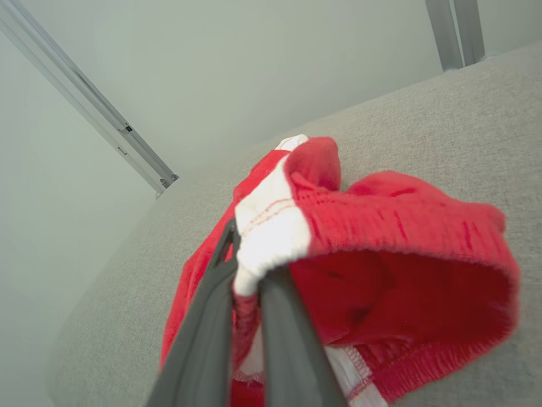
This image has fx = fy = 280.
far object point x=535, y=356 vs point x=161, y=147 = point x=161, y=147
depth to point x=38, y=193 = 27.8 inches
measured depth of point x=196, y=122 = 35.7 inches
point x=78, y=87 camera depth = 33.7 inches
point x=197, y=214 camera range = 16.3 inches
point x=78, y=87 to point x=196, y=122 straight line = 16.4 inches
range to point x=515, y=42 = 21.1 inches
